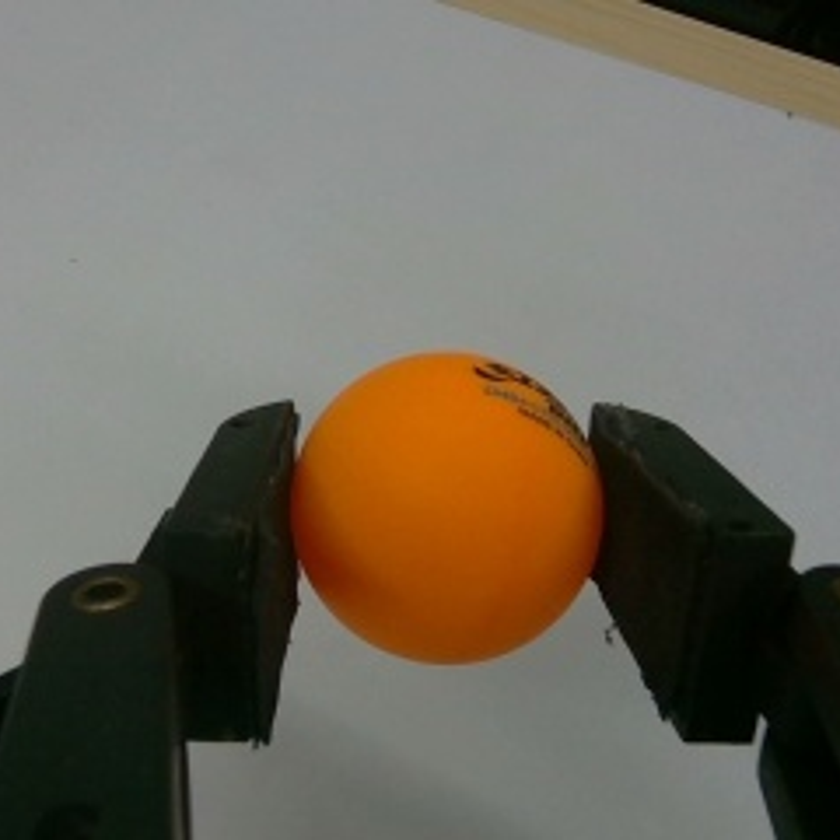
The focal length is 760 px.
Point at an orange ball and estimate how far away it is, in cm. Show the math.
Position in the image: (446, 516)
Edges: (446, 355), (446, 663)
Apparent size = 663 - 355 = 308 px
Actual size ≈ 3.4 cm
Distance from the camera = focal length · actual size / apparent size = 760 · 3.4 / 308 = 8.4 cm
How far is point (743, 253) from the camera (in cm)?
25.9
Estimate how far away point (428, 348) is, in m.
0.227
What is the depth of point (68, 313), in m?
0.224
